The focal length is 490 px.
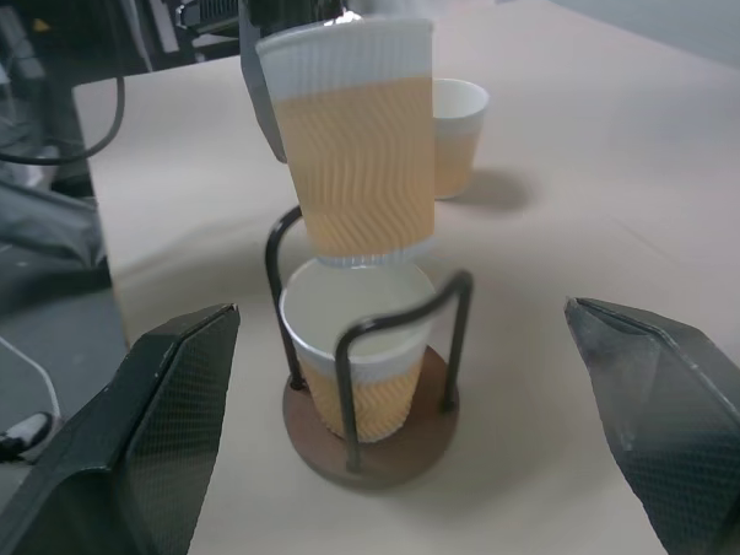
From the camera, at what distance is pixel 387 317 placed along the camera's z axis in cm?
18.8

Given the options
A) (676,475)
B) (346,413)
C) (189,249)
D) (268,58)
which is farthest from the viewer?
(189,249)

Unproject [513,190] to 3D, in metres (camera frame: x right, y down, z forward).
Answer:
(0.132, -0.080, 0.450)

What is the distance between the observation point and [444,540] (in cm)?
23.7

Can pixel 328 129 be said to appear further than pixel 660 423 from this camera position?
Yes

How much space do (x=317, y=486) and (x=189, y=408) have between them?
0.205m

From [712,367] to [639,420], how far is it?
0.61 inches

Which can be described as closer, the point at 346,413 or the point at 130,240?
the point at 346,413

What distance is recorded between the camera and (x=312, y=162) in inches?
7.00

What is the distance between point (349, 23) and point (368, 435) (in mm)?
194

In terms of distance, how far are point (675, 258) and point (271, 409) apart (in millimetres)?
327

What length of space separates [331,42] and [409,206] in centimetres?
6.5

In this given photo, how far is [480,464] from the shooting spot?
265mm

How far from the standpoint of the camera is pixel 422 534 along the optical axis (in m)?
0.240

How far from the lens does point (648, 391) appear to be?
76 millimetres

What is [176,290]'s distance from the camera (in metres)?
0.370

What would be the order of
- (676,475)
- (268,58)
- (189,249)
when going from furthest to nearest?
1. (189,249)
2. (268,58)
3. (676,475)

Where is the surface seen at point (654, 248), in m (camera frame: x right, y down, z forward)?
(0.228, -0.023, 0.391)

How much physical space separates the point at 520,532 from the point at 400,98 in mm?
210

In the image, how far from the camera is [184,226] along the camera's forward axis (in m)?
0.425

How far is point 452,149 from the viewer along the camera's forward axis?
1.313 ft

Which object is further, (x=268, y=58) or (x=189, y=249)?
(x=189, y=249)

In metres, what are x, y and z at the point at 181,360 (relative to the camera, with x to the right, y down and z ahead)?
(-0.028, 0.012, 0.072)
